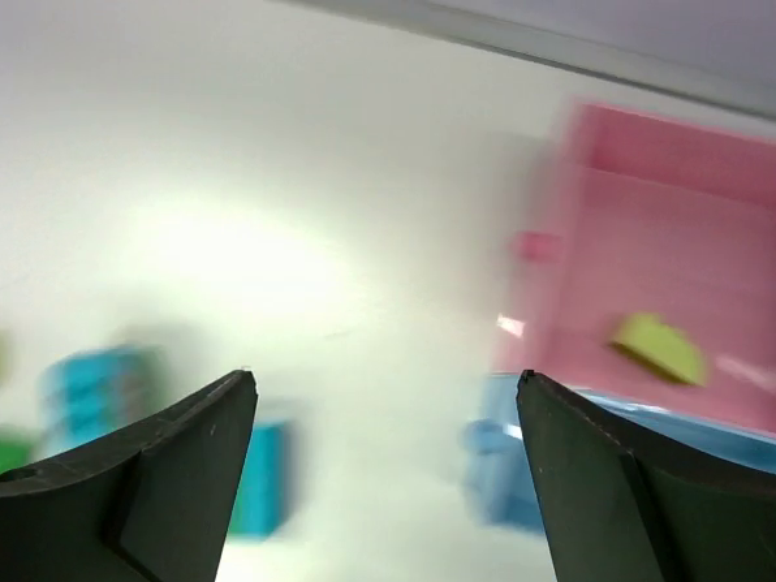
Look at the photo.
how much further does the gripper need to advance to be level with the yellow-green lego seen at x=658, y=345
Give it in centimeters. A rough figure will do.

About 10 cm, forward only.

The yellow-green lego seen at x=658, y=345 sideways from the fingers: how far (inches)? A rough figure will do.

6 in to the right.

